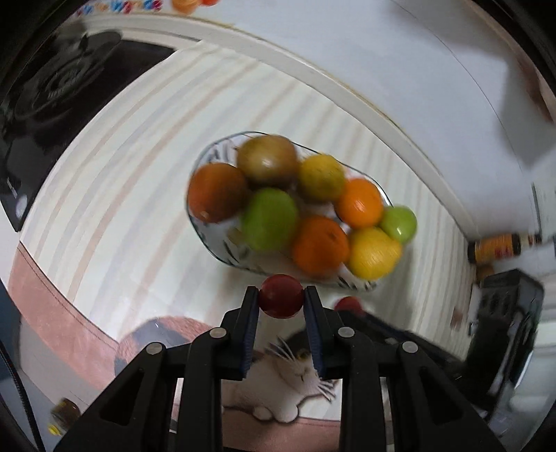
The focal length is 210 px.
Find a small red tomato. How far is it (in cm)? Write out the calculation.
Pixel: (281, 296)
Edge pixels: (281, 274), (281, 319)
Size in the image = 319 − 274 = 45 px
Actual size ≈ 2.6 cm
Depth = focal length × actual size ÷ size in the image = 210 × 2.6 ÷ 45 = 12.1 cm
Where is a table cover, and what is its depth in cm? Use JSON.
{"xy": [295, 376], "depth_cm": 21.8}
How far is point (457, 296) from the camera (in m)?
0.368
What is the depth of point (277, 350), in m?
0.218
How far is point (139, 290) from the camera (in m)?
0.183
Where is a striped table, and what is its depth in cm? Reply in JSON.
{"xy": [104, 209], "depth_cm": 18.1}
